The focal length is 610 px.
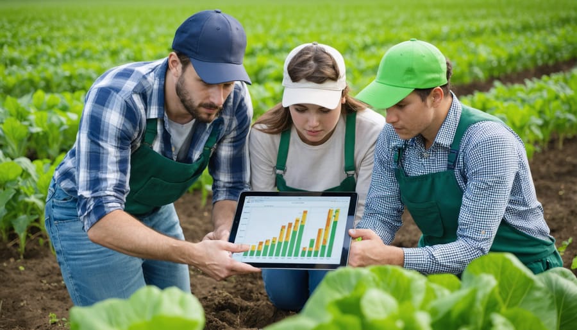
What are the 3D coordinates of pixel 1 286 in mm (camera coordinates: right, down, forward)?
(-1858, 787, 3945)

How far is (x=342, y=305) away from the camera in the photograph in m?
1.29

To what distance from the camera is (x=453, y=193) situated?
256 centimetres

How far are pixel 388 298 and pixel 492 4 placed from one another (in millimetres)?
42863

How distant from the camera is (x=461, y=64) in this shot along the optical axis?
11547mm

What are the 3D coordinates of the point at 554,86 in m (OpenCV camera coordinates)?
(3.25, -0.96, 7.44)

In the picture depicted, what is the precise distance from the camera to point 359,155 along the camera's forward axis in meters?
3.06

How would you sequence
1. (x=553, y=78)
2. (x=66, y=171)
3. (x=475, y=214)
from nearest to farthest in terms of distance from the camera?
1. (x=475, y=214)
2. (x=66, y=171)
3. (x=553, y=78)

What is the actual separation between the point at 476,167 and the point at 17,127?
13.7 ft

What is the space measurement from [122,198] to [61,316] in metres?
1.40

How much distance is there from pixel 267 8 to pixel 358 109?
4089 centimetres

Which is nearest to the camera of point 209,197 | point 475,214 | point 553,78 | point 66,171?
point 475,214

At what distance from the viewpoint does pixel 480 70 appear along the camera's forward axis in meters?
11.8

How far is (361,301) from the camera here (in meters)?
1.18

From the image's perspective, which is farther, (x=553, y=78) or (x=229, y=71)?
(x=553, y=78)

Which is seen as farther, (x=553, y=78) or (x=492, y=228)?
(x=553, y=78)

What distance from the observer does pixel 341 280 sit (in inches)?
54.2

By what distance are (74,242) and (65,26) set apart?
24714 mm

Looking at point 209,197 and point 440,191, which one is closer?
point 440,191

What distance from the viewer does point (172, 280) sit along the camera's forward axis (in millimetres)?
3242

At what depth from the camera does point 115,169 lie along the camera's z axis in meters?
2.57

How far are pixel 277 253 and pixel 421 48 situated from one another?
102 cm

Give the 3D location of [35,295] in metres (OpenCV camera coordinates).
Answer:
(-1.60, 0.82, 3.86)
